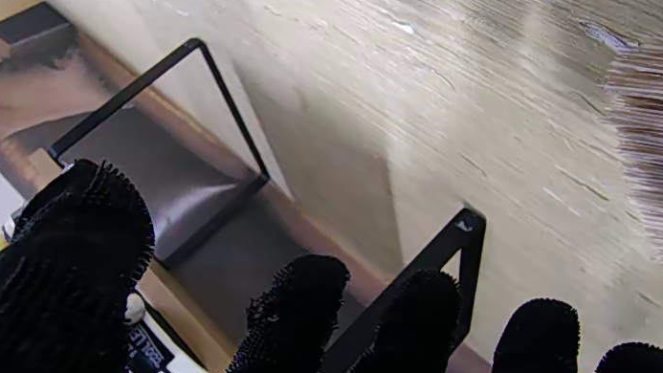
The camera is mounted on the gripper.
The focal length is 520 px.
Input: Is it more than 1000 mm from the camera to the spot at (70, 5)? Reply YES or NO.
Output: NO
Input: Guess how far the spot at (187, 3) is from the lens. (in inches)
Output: 16.1 in.
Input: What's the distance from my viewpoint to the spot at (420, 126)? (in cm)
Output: Maybe 27.7 cm.
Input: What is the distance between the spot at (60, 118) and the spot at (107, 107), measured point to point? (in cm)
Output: About 32.6 cm.
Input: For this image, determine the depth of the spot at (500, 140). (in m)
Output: Roughly 0.234 m from the viewpoint.
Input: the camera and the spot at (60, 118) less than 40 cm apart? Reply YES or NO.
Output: NO
